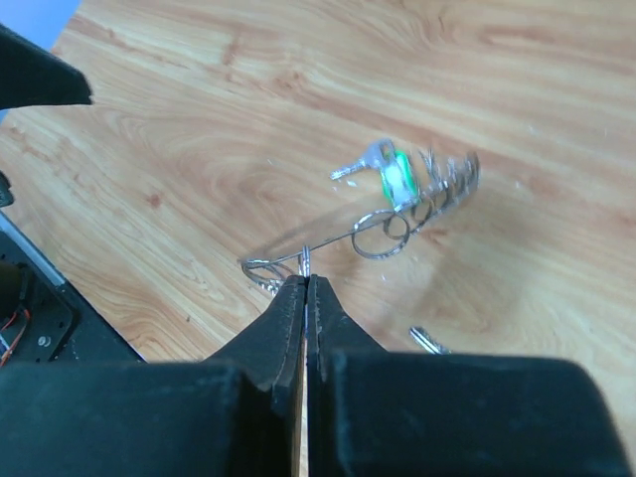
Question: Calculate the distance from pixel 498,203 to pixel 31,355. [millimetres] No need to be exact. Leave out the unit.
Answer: 427

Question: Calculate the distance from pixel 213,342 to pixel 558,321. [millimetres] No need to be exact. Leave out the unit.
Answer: 239

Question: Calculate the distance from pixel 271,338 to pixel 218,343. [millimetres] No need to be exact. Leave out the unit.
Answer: 258

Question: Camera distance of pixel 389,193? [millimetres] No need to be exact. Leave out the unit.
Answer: 311

